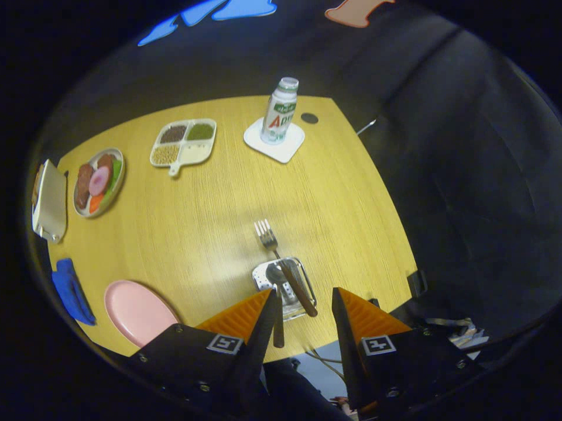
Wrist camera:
> quick q: the spot at (235, 311) farther from cam than the spot at (225, 209)?
no
> Please compute the straight-line distance between the spot at (187, 231) and the table at (212, 222). Report lengths in cm.
5.5 centimetres
> Calculate the distance from the spot at (225, 209) to the spot at (261, 179). Report lengths in cm.
10.8 centimetres
